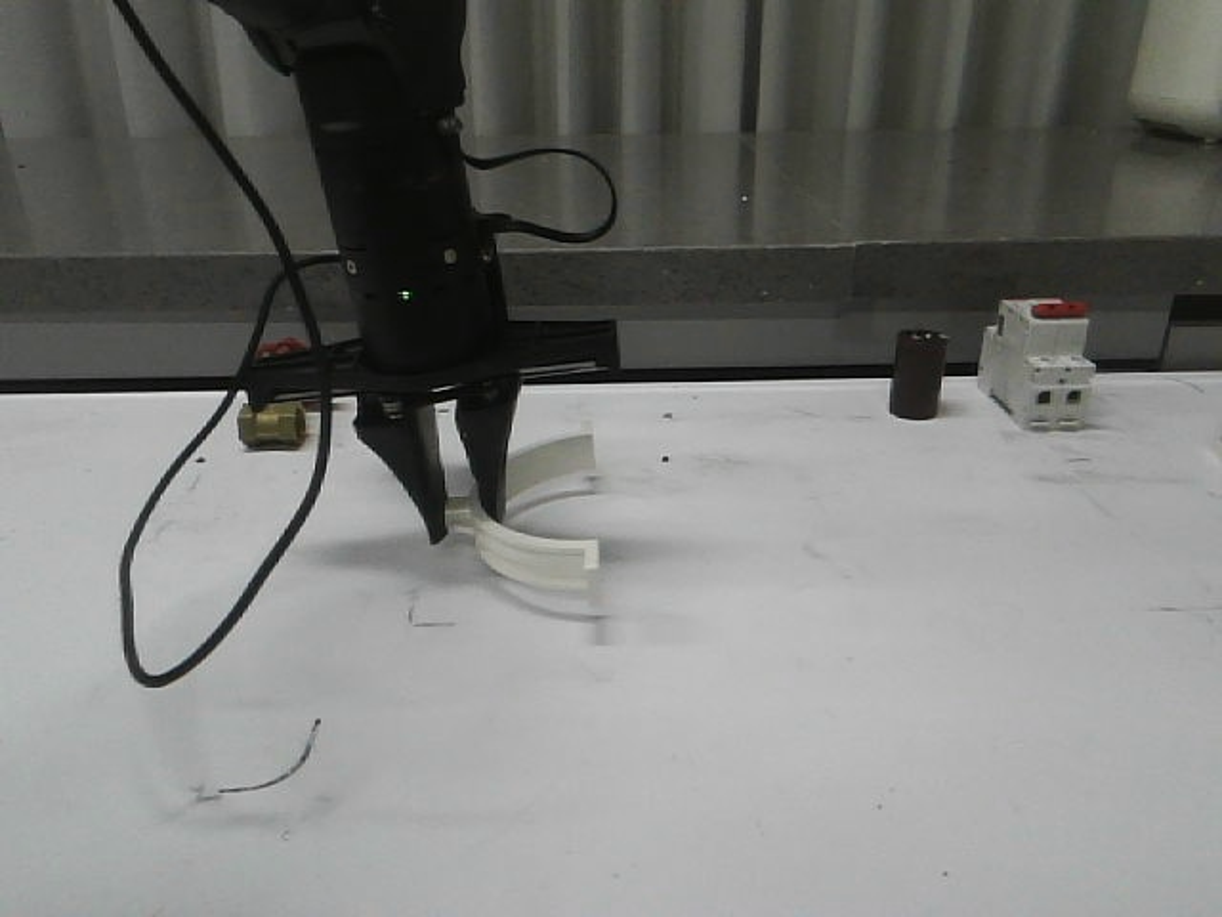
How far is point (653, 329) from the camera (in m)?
0.657
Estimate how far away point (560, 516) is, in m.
0.490
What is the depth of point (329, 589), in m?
0.429
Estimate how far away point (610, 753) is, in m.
0.332
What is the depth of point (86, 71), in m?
1.253
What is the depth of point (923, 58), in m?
1.239
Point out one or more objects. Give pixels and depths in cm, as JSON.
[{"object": "white container background", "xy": [1177, 77], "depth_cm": 101.4}]
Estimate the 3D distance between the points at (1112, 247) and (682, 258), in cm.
28.4
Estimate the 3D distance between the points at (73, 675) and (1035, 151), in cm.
124.0
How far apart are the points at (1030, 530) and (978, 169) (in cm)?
99.6
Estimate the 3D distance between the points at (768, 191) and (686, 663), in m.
0.972
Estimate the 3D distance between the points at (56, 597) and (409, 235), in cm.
23.8
